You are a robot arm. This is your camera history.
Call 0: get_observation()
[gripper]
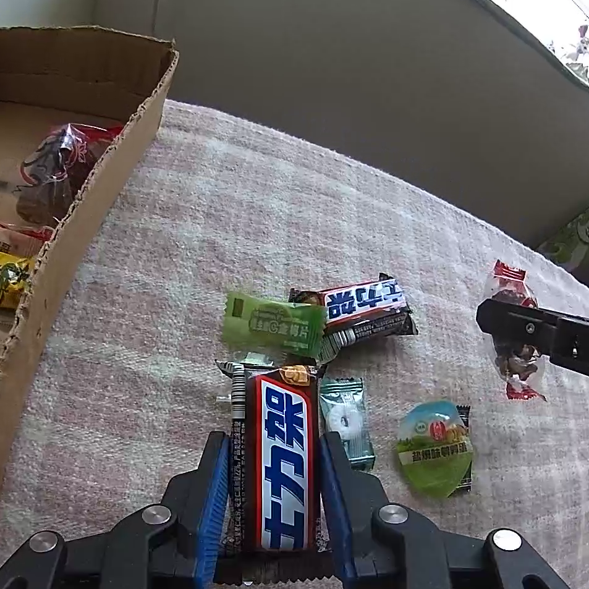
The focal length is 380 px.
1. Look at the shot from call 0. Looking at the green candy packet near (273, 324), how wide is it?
My estimate is 24 millimeters.
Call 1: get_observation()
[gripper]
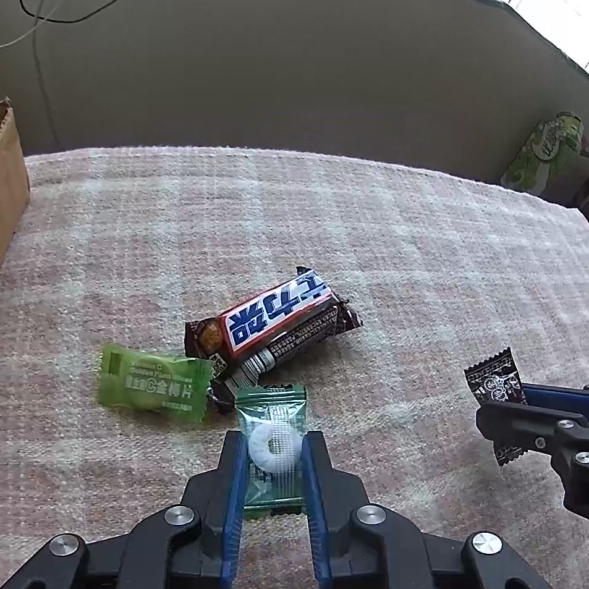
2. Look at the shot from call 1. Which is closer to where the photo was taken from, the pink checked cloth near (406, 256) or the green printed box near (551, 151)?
The pink checked cloth is the nearer one.
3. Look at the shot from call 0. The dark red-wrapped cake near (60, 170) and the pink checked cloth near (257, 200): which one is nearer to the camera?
Closer: the dark red-wrapped cake
